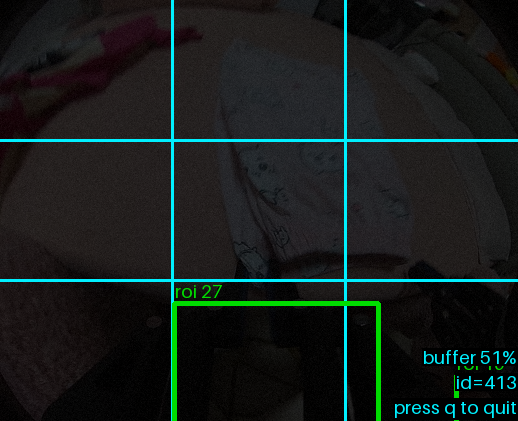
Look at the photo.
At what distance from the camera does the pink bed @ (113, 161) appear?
I'd say 5.4 inches.

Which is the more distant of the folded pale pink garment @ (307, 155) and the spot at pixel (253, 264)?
My answer is the folded pale pink garment @ (307, 155).

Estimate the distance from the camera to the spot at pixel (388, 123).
It's 11.1 inches away.

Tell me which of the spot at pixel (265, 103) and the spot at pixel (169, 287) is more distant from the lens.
The spot at pixel (265, 103) is the more distant one.

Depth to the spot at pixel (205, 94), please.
It's 7.5 inches away.

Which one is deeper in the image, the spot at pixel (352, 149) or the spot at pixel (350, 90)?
It's the spot at pixel (350, 90).

